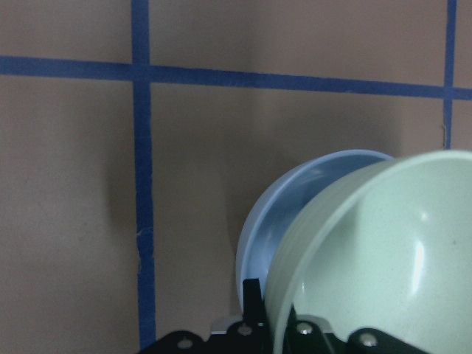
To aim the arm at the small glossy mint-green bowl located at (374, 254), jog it 2.2 inches right and 0.7 inches up.
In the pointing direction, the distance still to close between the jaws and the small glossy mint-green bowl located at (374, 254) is 0.5 inches.
